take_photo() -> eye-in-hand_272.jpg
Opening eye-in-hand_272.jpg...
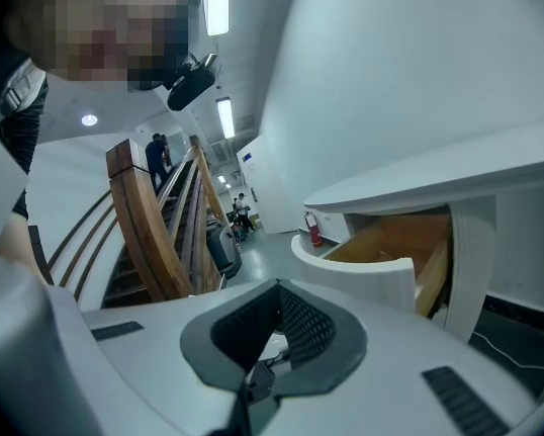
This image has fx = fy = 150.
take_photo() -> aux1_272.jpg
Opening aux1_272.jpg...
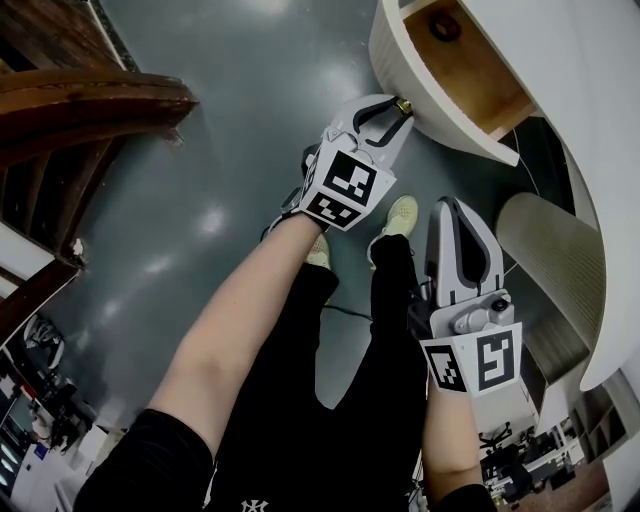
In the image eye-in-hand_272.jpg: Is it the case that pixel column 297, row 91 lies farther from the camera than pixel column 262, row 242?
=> No
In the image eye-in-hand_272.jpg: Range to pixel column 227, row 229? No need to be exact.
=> About 2.2 m
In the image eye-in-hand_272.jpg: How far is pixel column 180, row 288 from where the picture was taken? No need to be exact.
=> About 0.6 m
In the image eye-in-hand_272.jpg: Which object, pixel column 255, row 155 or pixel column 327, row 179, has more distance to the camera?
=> Pixel column 255, row 155
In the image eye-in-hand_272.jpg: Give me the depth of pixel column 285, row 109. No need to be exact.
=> About 1.4 m
